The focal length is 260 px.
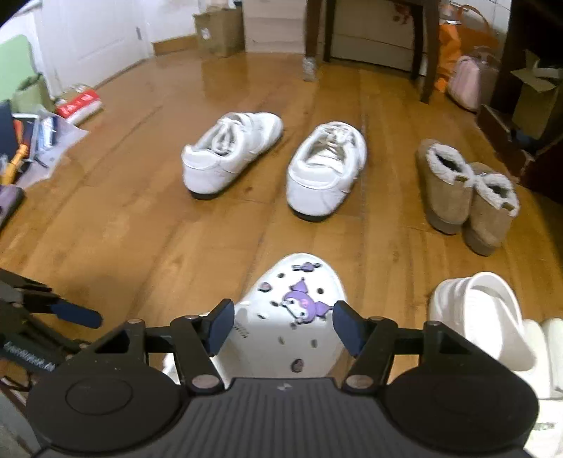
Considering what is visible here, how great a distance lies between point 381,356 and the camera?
0.067 metres

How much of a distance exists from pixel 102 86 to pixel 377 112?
1459mm

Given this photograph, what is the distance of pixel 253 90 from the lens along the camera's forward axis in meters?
0.721

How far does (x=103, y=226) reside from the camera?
15.13 inches

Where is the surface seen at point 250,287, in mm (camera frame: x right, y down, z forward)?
(-42, 56, 320)

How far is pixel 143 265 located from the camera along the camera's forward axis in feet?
1.107

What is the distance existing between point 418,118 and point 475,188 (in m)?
0.413

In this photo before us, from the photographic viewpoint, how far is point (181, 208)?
1.325 ft

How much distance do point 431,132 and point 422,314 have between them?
534mm

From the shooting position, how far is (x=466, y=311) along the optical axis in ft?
0.691

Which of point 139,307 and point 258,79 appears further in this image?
point 258,79

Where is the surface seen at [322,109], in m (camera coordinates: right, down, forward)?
(0.101, -0.352, 0.631)

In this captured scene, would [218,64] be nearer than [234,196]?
No

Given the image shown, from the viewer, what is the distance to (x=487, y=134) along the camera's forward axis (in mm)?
597

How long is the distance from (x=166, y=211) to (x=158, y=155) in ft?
0.628

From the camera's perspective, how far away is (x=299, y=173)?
0.344 metres

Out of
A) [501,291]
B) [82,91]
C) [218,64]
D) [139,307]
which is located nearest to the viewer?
[501,291]

